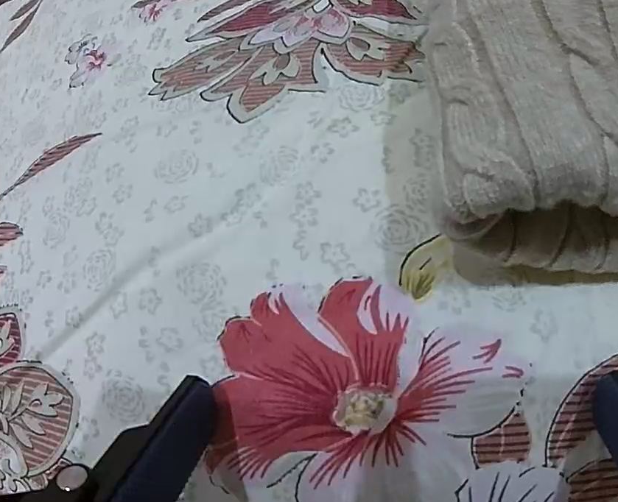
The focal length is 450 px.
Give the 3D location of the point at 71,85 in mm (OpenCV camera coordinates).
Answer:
(-103, -67, 162)

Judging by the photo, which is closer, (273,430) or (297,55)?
(273,430)

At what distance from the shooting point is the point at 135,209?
12.6cm

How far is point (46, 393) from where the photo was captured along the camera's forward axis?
10.9 centimetres

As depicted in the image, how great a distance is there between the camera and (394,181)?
0.378ft

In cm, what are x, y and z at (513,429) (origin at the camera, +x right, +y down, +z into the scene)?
(4.3, 3.9, 8.6)

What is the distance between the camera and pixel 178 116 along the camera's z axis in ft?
0.455

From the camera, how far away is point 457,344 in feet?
0.315

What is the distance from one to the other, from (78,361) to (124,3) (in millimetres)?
163

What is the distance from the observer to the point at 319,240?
11.2 centimetres

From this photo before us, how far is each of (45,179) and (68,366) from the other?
0.223 ft

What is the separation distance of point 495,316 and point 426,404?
0.026 m

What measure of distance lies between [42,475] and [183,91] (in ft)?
0.413

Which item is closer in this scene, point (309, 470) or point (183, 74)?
point (309, 470)

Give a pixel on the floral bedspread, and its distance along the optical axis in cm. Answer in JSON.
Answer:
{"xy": [113, 187], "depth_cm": 13.2}

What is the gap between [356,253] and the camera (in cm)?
10.9

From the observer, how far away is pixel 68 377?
0.110m
